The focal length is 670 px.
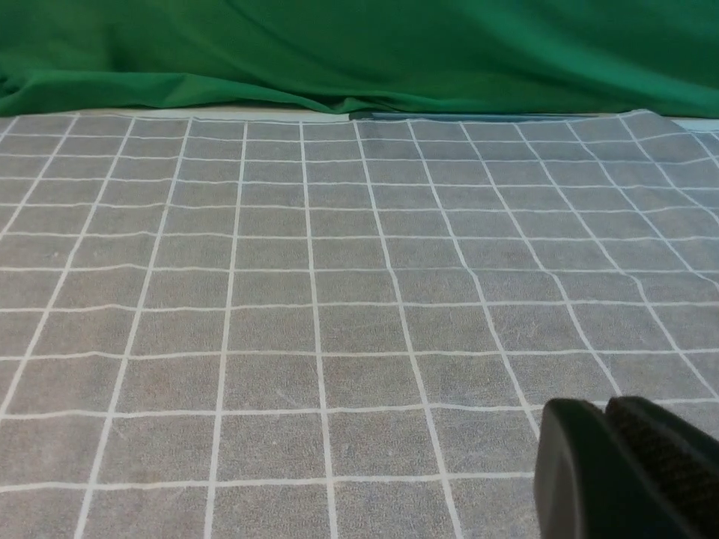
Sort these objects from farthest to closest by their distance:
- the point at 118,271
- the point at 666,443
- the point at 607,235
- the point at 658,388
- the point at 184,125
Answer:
the point at 184,125, the point at 607,235, the point at 118,271, the point at 658,388, the point at 666,443

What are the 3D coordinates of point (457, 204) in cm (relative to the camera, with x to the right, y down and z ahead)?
(7.0, -4.6, 48.6)

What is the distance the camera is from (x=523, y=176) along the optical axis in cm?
53.2

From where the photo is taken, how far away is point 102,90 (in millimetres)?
563

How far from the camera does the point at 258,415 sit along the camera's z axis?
1.009 feet

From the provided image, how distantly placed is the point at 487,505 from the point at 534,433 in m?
0.049

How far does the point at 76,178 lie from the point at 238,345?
21.3cm

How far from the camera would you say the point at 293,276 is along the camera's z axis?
398mm

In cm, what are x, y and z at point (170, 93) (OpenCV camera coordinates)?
(-16.3, -15.2, 57.9)

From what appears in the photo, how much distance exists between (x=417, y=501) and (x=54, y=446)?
155 millimetres

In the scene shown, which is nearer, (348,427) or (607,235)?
(348,427)

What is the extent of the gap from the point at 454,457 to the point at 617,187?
1.026 feet

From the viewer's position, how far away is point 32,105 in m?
0.548

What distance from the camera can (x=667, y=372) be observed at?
35.4cm

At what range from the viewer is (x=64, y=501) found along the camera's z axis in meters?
0.263

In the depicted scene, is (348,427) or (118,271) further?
(118,271)

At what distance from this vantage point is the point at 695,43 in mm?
634

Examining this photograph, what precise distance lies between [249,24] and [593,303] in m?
0.374

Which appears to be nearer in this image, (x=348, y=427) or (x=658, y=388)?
(x=348, y=427)

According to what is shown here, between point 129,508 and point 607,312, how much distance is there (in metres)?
0.274

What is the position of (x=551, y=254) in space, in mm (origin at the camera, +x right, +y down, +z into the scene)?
(123, -9, 440)

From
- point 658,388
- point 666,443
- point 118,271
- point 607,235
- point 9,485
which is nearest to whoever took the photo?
point 666,443

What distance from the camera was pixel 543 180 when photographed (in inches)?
20.76
